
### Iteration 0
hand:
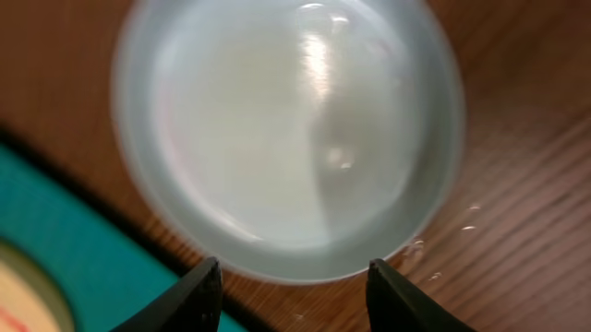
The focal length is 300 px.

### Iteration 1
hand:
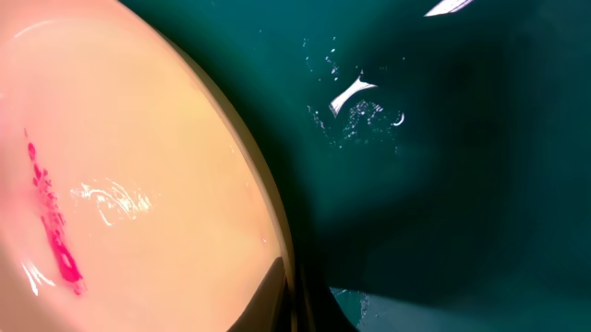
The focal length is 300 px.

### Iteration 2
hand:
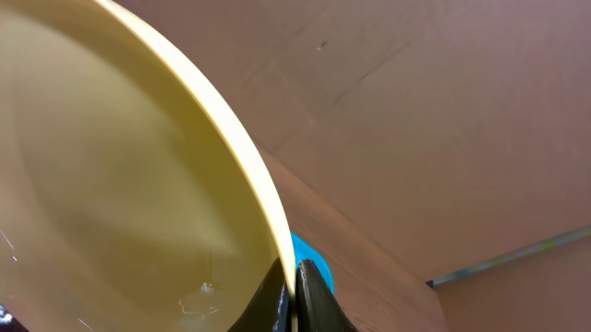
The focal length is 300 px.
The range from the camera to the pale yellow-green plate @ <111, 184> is 12.4 cm.
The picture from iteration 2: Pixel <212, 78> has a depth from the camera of 57.6 cm.
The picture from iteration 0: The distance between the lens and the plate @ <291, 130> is 18.6 cm.
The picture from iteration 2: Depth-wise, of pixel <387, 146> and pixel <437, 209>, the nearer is pixel <387, 146>.
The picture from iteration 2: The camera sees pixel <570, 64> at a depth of 52.3 cm.
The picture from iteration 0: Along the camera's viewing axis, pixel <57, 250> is 28.4 cm out.
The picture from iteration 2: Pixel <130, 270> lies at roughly 13.5 cm from the camera.
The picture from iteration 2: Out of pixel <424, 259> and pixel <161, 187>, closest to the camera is pixel <161, 187>.
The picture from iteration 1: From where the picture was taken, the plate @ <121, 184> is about 11.8 cm away.
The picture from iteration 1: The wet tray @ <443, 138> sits 7.6 cm from the camera.
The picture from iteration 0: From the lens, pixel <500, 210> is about 17.1 cm away.
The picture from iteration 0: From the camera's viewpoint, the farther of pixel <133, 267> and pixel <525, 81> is pixel <133, 267>.
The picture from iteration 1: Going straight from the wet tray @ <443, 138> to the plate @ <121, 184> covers 11.5 cm.
